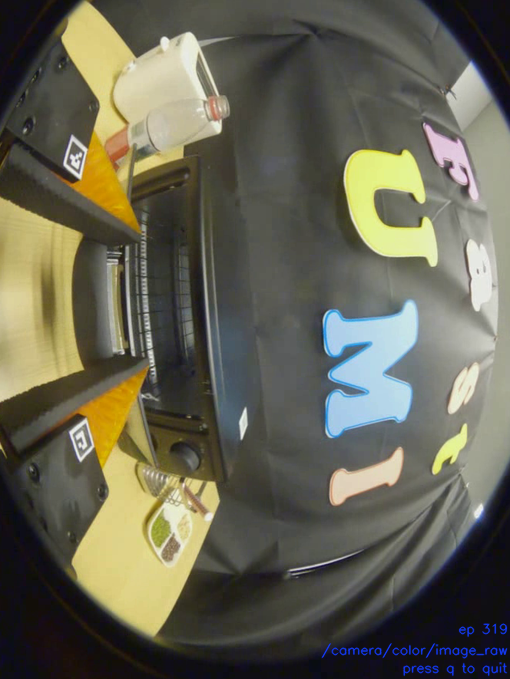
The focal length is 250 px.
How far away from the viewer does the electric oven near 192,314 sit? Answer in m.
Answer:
0.219
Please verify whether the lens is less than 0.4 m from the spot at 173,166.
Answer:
yes
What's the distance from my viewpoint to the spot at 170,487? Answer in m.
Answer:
0.323
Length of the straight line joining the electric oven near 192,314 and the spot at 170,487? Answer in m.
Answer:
0.299
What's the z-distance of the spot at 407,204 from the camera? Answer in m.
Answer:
0.490
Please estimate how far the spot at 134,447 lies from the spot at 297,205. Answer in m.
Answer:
0.597
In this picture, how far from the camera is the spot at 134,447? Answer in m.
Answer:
0.250
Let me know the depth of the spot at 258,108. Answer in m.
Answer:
0.442
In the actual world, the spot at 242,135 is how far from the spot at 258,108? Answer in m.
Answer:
0.107
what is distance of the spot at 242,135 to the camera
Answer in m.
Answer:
0.475
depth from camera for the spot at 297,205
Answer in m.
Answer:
0.512
